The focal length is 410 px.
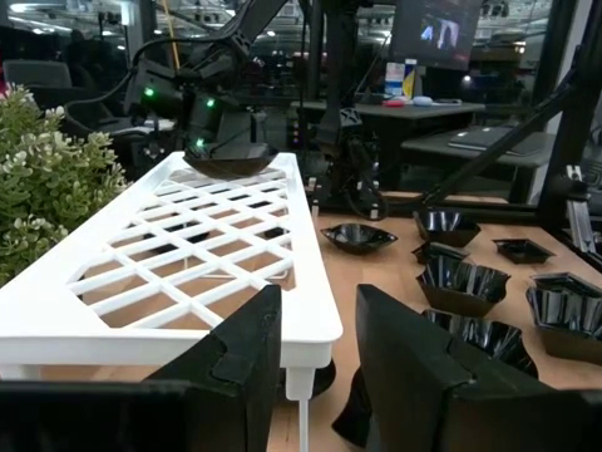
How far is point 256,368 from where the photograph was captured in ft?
0.210

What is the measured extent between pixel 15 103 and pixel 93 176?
0.076 meters

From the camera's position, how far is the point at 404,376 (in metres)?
0.074

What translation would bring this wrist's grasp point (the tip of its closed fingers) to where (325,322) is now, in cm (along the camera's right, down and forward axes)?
(0.3, 1.5, 3.9)

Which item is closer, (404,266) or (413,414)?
(413,414)

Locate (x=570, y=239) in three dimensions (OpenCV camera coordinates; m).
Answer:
(0.438, 0.022, 0.677)

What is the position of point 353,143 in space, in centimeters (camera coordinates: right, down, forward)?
(8.9, -14.2, 71.1)

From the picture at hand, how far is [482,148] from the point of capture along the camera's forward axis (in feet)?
3.688

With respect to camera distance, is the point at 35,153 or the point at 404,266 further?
the point at 404,266

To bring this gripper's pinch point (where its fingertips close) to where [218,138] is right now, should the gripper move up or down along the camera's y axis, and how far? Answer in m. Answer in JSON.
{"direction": "up", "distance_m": 0.143}

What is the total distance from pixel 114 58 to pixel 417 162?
2825 mm

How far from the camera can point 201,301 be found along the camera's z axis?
0.173 meters

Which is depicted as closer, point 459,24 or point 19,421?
point 19,421

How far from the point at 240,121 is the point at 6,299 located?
47.3 cm

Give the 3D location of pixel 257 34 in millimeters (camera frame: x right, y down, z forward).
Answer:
(-63, -274, 581)

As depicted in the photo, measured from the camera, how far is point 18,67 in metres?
2.678

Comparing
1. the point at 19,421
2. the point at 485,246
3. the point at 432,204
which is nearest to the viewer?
the point at 19,421

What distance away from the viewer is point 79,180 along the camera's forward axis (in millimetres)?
293

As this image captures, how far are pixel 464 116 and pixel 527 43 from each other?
1.831 m

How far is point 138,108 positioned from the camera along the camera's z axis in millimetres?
538

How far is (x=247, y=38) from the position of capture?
0.574 meters

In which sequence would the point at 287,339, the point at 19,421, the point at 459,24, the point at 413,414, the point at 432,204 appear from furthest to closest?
1. the point at 459,24
2. the point at 432,204
3. the point at 287,339
4. the point at 413,414
5. the point at 19,421

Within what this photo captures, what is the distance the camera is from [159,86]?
531mm

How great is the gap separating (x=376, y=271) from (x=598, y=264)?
0.325 metres

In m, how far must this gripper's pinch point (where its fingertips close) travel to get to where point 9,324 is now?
0.115

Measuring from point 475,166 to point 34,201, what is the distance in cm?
68.2

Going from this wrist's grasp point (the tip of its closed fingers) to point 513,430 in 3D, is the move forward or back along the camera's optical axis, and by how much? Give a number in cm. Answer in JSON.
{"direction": "back", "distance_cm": 6.4}
